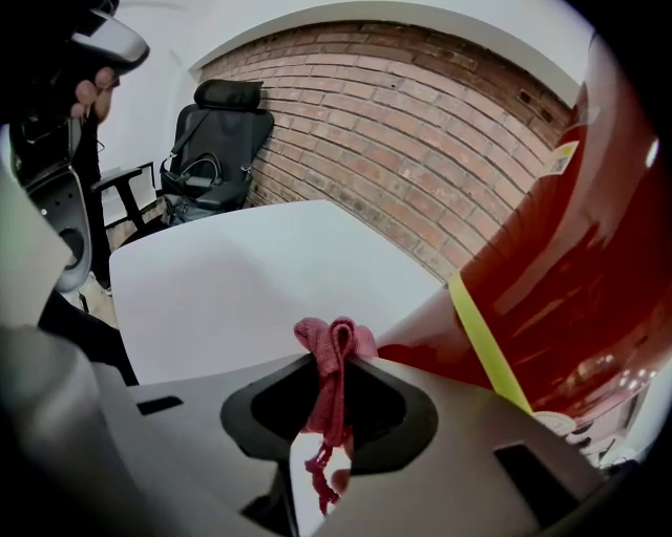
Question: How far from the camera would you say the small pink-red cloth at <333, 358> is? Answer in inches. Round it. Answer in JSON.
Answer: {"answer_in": 4}

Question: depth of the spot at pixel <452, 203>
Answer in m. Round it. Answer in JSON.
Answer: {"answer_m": 0.36}

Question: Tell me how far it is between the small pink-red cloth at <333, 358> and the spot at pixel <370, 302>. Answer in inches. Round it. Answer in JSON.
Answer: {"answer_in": 8}

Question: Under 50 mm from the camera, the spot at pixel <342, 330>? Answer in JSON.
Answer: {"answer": false}

